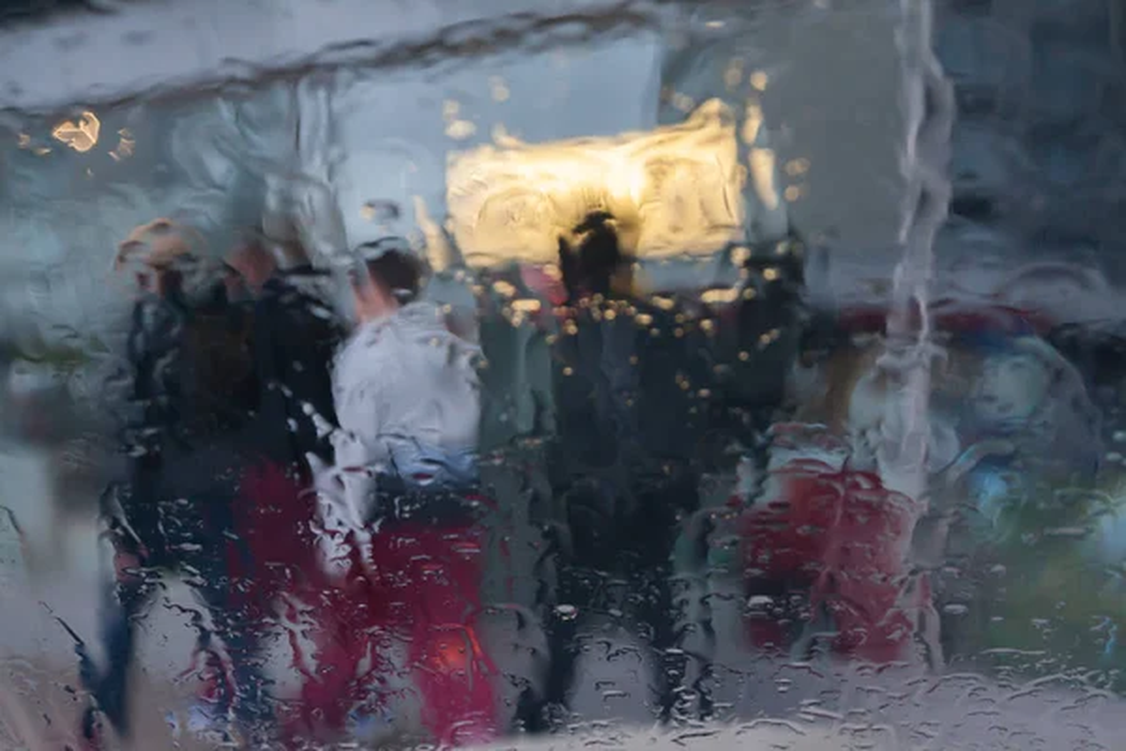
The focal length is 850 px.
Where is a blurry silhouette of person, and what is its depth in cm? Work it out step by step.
Location: (614, 457)
Opposite edges: (614, 220), (663, 708)
Size in the image = √((663 - 614)² + (708 - 220)²) = 490 px
Physical size ≈ 161.5 cm
Depth = focal length · physical size / size in the image = 850 · 161.5 / 490 = 280.2 cm
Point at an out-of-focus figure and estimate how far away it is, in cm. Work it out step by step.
Location: (179, 472)
Opposite edges: (182, 228), (197, 723)
Size in the image = √((197 - 182)² + (723 - 228)²) = 495 px
Physical size ≈ 168.1 cm
Depth = focal length · physical size / size in the image = 850 · 168.1 / 495 = 288.7 cm
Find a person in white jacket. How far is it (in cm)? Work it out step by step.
Location: (404, 513)
Opposite edges: (396, 246), (434, 738)
Size in the image = √((434 - 396)² + (738 - 246)²) = 493 px
Physical size ≈ 166.4 cm
Depth = focal length · physical size / size in the image = 850 · 166.4 / 493 = 286.9 cm
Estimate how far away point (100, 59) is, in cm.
273.6
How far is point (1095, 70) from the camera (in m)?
2.479
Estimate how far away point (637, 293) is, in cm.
270.6
